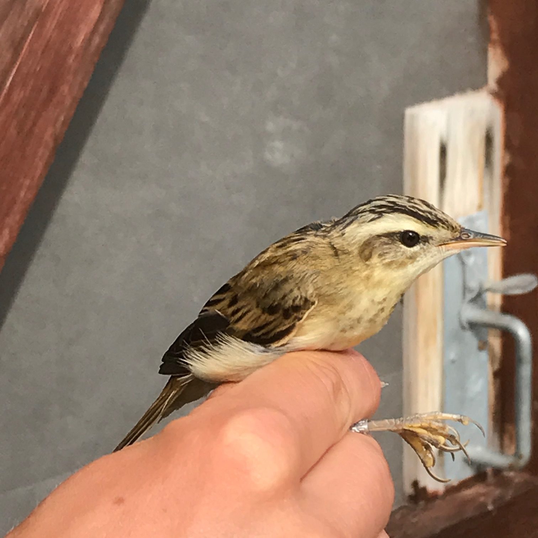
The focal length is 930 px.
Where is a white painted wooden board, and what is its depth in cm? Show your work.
Pixel: (458, 190)
Edge pixels: (412, 490), (467, 93)
Apparent size = √((467 − 412)² + (490 − 93)²) = 401 px
Real size ≈ 23.0 cm
Distance = focal length × real size / apparent size = 930 × 23.0 / 401 = 53.3 cm
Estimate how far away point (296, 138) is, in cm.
48.3
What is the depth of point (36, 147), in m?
0.39
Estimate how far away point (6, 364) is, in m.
0.43
